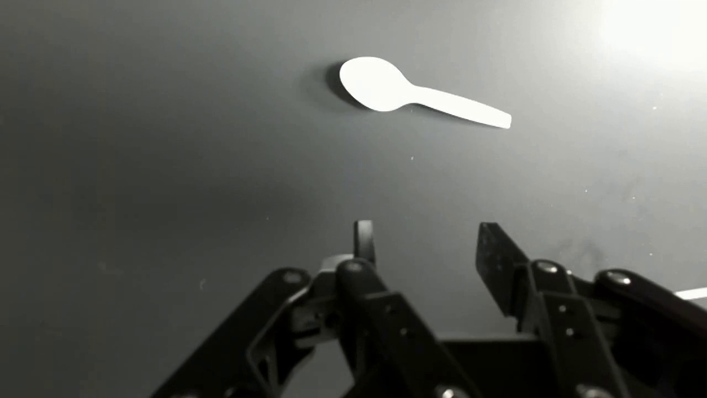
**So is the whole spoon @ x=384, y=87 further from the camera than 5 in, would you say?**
Yep.

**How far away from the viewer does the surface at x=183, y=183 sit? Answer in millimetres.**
247 mm.

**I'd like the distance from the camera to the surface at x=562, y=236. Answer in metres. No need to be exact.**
0.37 m.

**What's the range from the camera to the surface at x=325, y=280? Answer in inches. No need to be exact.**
5 in.

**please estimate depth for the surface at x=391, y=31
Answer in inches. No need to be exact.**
10 in.

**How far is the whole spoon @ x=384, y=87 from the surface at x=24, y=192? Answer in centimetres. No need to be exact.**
22 cm.

